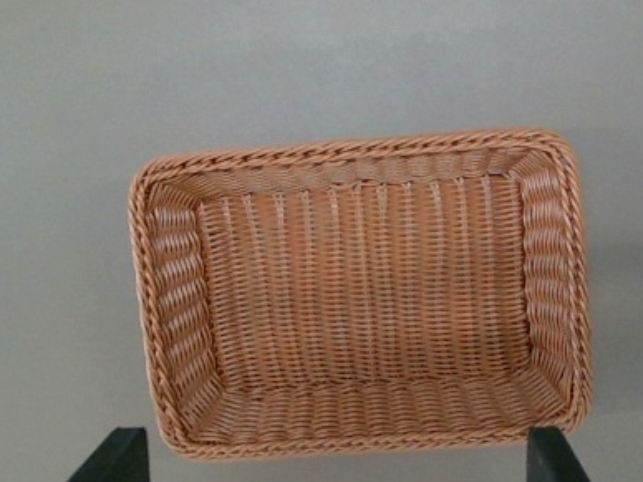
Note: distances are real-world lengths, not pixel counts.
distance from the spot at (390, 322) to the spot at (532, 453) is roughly 16.2 in
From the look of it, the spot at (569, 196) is 18.1 in from the camera.
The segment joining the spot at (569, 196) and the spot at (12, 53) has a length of 18.8 in.
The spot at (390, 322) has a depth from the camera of 21.7 in.
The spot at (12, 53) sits 22.2 in from the camera.
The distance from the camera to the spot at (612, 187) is 20.4 in.
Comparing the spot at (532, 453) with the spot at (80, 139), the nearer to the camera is the spot at (532, 453).
